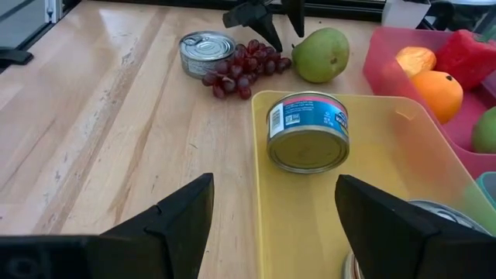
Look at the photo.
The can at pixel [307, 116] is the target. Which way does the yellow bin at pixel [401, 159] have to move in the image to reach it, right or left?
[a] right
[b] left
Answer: b
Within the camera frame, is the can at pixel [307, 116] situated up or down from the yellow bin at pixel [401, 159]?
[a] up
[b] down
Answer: a
